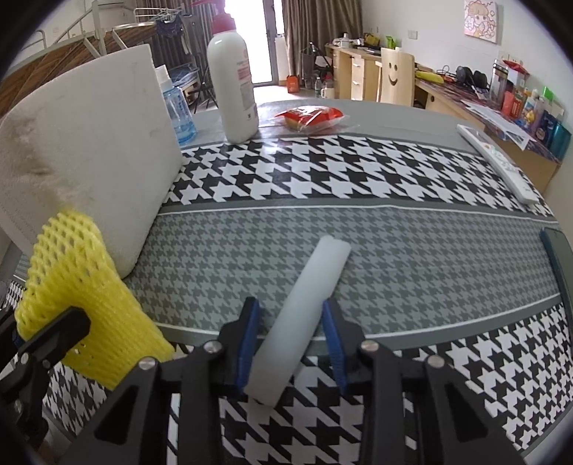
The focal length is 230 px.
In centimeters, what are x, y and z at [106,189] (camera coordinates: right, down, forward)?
(-12.6, -3.2, 12.0)

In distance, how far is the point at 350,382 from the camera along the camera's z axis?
0.061 metres

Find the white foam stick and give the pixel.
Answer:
[309,301]

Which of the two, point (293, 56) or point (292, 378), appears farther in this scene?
point (293, 56)

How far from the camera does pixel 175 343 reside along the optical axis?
11.9 cm

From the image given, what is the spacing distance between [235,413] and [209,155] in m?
0.266

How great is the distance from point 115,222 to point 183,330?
0.093 metres

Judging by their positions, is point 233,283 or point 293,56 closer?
point 233,283

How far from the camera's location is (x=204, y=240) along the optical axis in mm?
172

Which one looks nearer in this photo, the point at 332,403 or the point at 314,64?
the point at 332,403

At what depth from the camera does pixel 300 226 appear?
6.76 inches

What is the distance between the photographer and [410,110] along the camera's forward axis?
33.7cm

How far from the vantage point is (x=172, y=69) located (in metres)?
2.526

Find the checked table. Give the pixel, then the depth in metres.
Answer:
(364, 179), 0.203 metres

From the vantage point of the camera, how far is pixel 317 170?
21.7 centimetres

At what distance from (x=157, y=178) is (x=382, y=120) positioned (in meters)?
0.315

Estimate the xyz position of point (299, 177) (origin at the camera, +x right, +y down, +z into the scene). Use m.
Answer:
(0.012, -0.053, 0.212)

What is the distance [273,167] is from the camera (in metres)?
0.226

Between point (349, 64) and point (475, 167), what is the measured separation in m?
2.319
